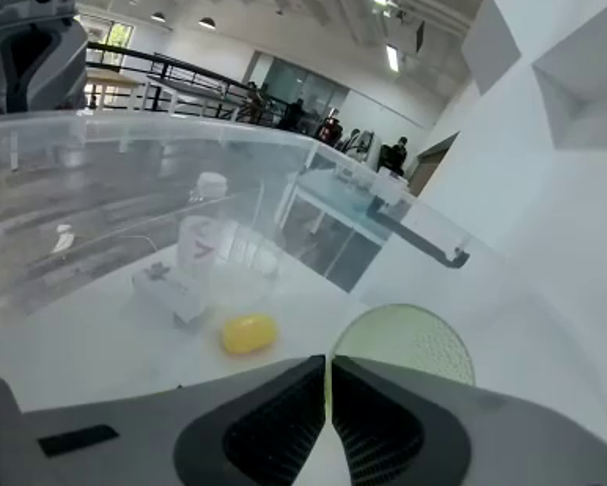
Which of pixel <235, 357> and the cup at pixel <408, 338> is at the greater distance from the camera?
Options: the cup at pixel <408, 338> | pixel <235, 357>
pixel <235, 357>
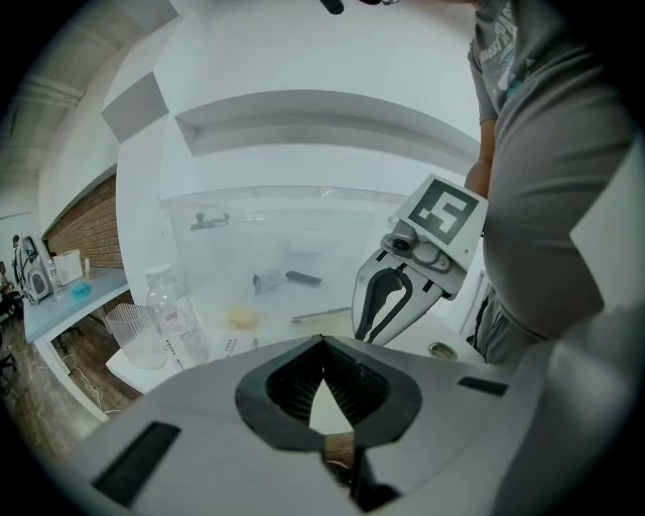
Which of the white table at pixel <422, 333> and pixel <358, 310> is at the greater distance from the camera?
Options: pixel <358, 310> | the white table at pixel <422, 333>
the white table at pixel <422, 333>
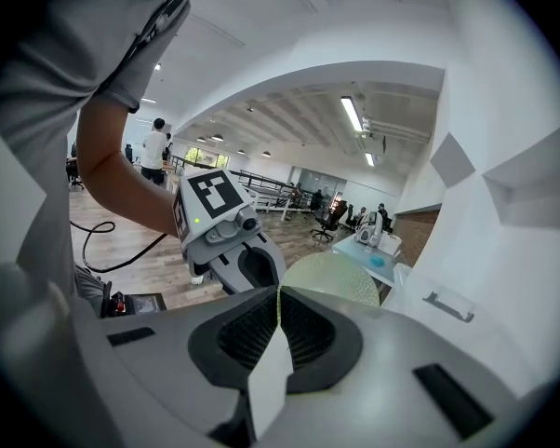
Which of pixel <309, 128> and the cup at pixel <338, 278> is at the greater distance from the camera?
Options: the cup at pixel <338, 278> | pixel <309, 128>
pixel <309, 128>
